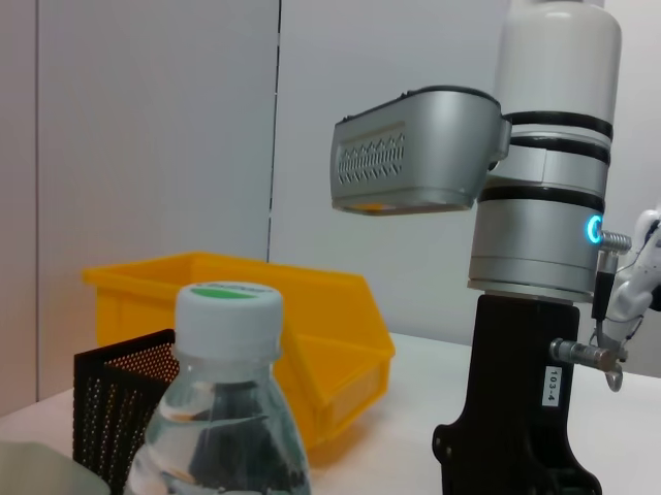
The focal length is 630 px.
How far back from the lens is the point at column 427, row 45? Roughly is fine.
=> about 0.80 metres
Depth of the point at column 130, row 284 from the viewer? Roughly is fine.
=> about 0.48 metres
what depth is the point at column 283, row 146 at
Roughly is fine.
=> about 0.88 metres
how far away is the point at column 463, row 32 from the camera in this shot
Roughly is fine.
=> about 0.78 metres
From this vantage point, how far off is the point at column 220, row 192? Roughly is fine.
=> about 0.77 metres
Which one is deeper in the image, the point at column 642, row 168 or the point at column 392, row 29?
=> the point at column 642, row 168
